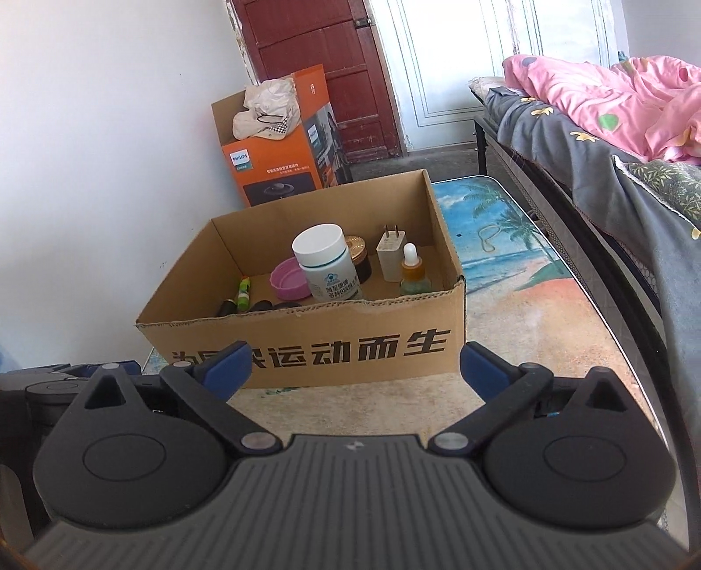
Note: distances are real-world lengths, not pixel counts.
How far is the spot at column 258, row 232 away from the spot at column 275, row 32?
191.3cm.
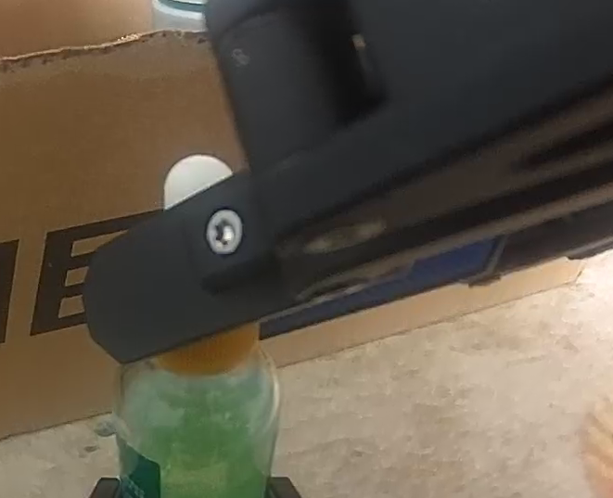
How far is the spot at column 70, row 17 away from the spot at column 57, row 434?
22.8cm.
